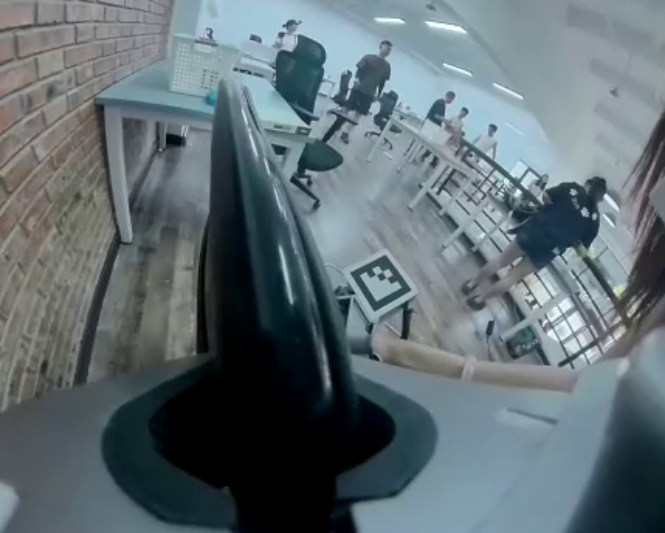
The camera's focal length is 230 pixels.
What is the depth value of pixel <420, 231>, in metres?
2.59
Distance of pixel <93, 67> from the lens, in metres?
0.29
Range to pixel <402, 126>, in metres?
2.89
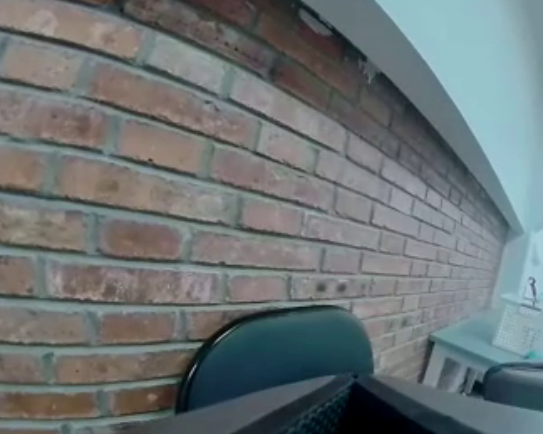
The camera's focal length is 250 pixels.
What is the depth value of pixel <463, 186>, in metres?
0.81
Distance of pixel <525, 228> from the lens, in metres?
1.24
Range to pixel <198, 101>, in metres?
0.35
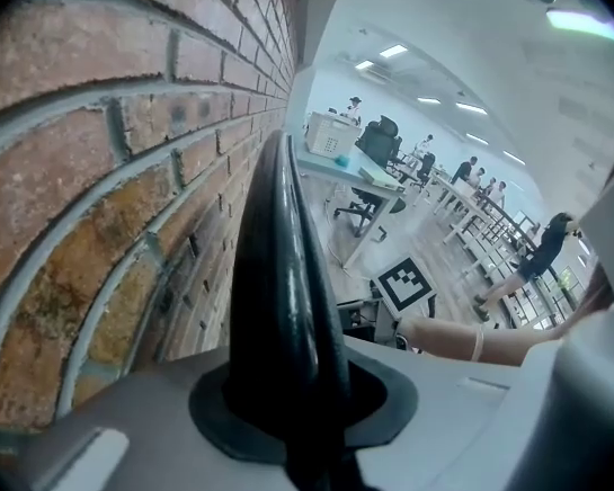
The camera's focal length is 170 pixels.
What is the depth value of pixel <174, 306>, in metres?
0.18
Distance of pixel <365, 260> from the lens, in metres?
1.55
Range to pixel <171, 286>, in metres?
0.17
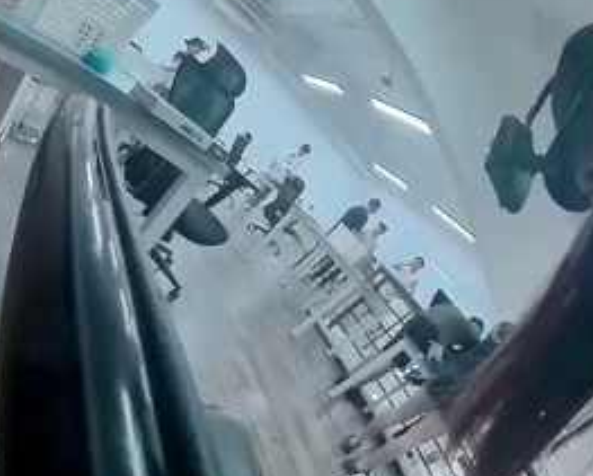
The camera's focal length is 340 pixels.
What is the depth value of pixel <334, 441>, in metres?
2.08
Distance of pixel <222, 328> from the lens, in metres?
1.97
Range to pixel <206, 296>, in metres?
2.14
